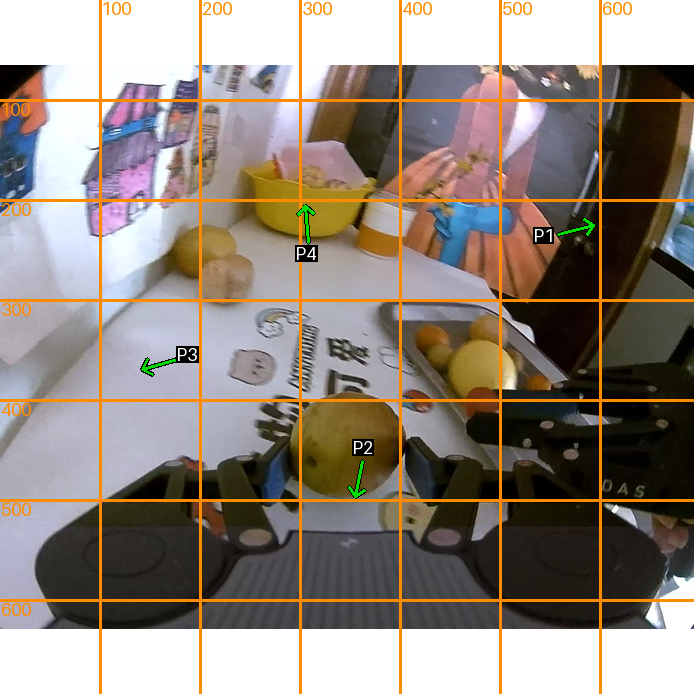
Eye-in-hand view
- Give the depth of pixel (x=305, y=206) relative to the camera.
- Around 16.5 inches.
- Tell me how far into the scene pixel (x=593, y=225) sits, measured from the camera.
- Estimated at 28.9 inches.
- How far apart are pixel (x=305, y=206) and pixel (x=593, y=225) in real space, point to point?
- My estimate is 36.7 inches.
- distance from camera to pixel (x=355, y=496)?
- Roughly 5.3 inches from the viewpoint.
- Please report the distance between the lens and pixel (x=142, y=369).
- The depth is 7.4 inches.
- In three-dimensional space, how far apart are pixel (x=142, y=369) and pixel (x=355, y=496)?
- Estimated: 6.4 inches.
